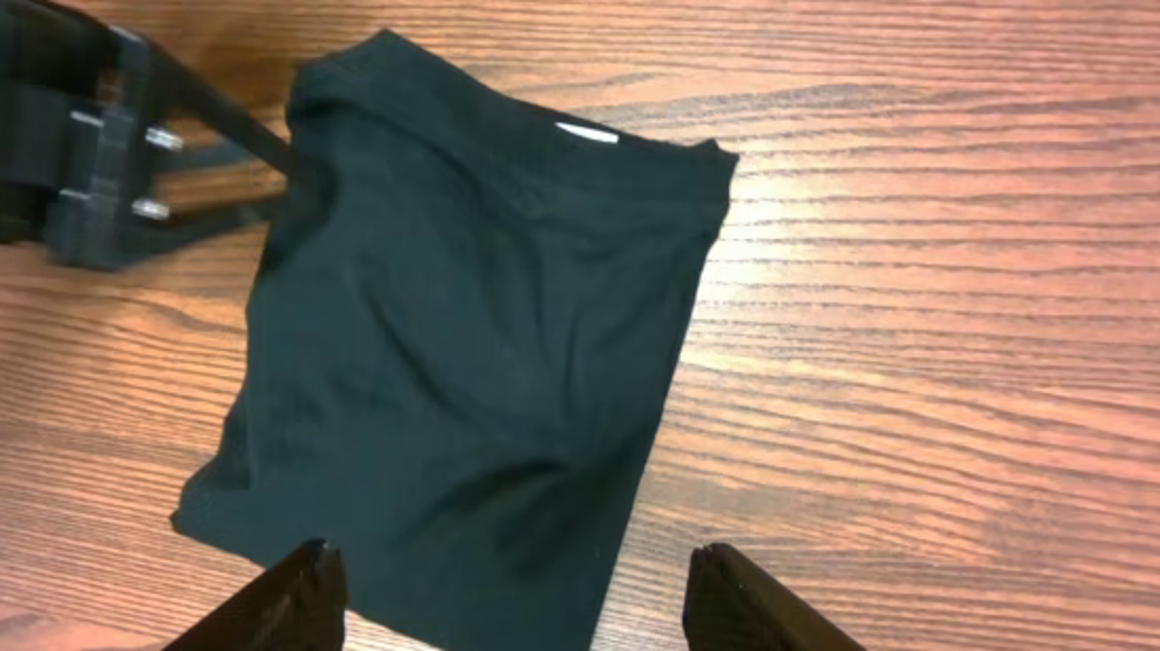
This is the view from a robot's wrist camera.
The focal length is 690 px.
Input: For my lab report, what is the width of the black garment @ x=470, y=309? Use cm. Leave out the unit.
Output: 19.4
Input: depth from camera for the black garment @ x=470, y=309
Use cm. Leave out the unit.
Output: 30.4
